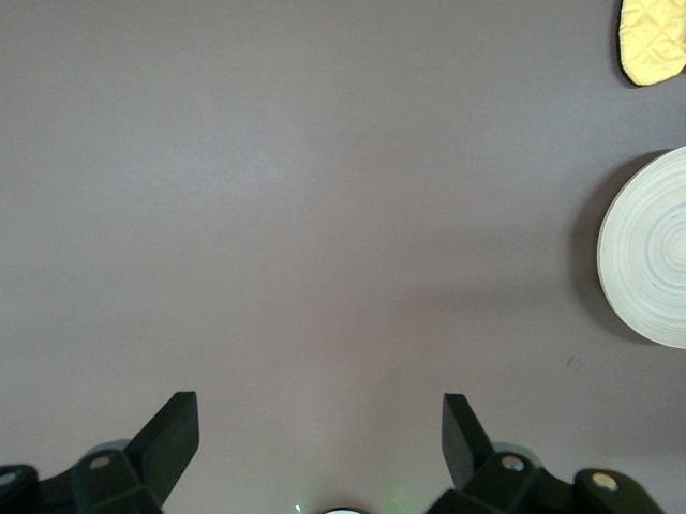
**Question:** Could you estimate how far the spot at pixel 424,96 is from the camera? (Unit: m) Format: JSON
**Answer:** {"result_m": 0.601}

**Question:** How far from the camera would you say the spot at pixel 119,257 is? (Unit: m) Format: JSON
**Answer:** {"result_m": 0.653}

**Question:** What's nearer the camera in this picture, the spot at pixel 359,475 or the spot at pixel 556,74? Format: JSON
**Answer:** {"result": "spot at pixel 556,74"}

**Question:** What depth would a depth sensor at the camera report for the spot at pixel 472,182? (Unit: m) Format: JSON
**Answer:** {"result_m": 0.619}

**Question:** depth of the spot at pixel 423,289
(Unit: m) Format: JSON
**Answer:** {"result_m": 0.646}

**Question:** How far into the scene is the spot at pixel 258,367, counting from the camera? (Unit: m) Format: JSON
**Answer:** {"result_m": 0.676}

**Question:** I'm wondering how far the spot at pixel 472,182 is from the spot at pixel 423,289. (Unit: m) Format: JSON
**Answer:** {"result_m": 0.177}

